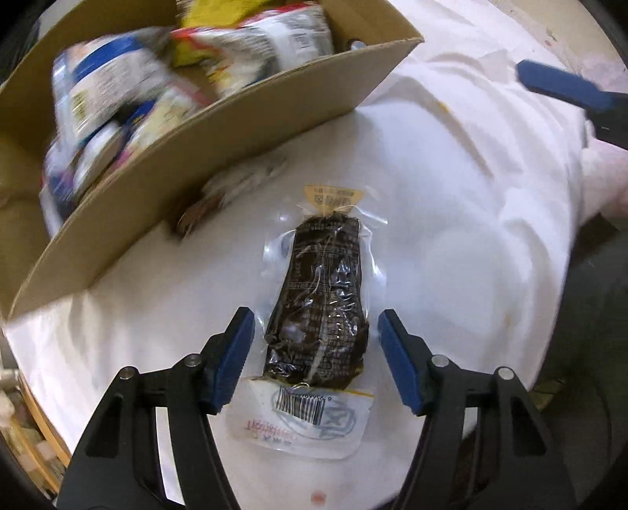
Q1. At which pixel can you see a white sheet, and how far away, in cm?
A1. (451, 196), 15.3 cm

Q2. Locate the dark vacuum pack and estimate the distance from the camera (cm).
A2. (321, 302), 11.8 cm

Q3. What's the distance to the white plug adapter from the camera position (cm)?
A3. not visible

